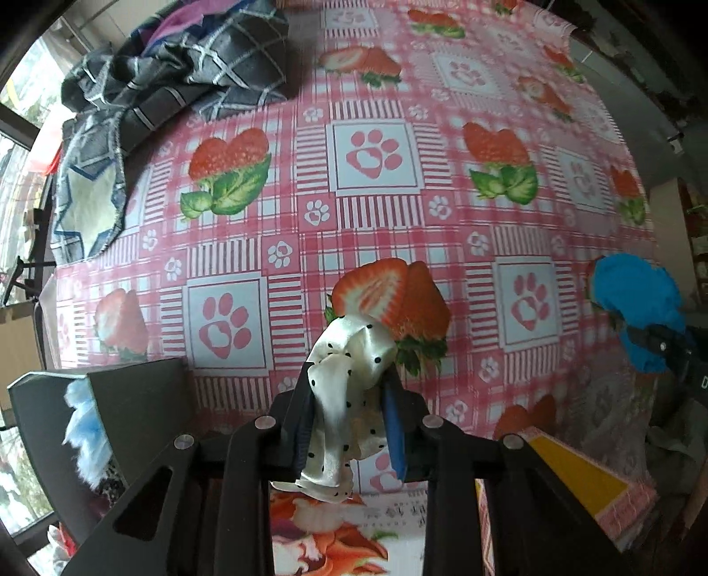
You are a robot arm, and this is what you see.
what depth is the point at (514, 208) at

19.1 cm

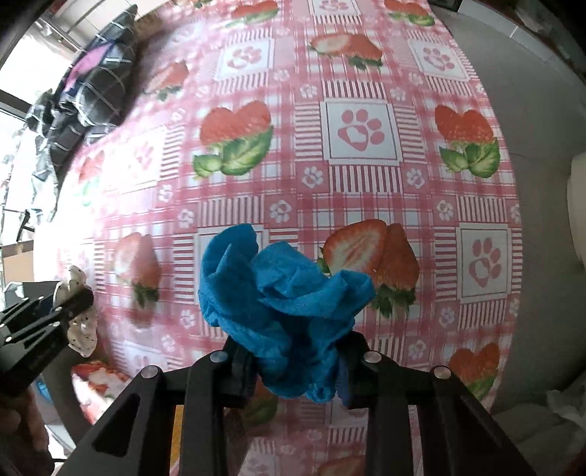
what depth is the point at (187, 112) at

22.0 cm

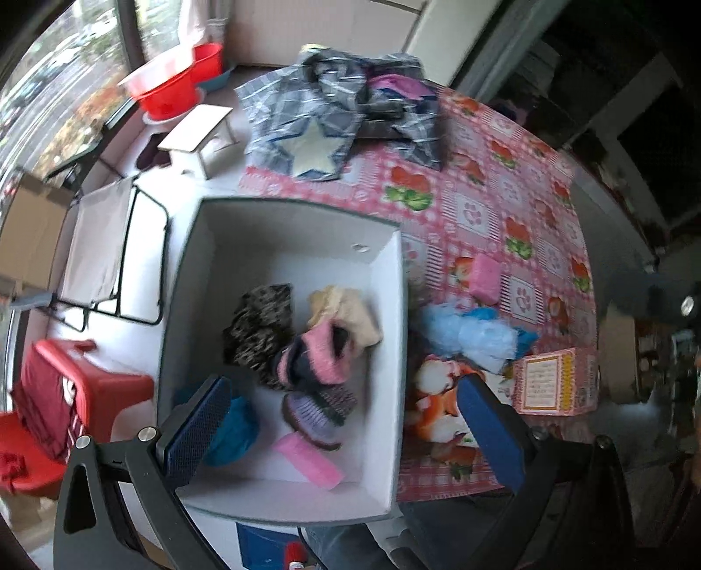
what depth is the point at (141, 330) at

72.3 cm

